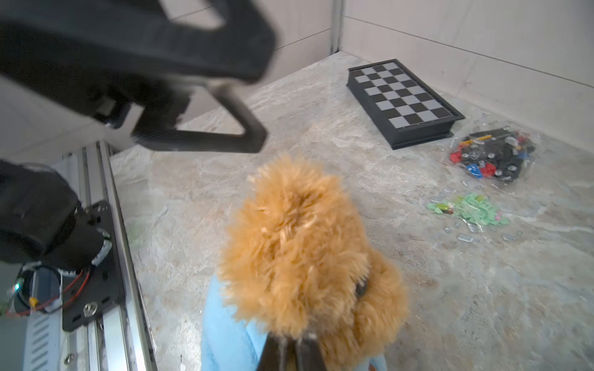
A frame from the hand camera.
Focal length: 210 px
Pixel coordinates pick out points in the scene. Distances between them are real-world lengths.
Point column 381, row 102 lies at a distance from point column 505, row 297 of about 35 centimetres.
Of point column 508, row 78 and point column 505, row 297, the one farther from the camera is point column 508, row 78.
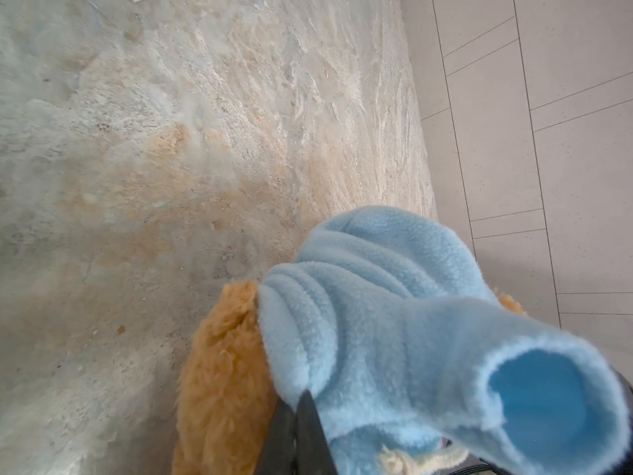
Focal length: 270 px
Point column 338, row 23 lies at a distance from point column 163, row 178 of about 34 centimetres.
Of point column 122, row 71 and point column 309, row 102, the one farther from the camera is point column 309, row 102.
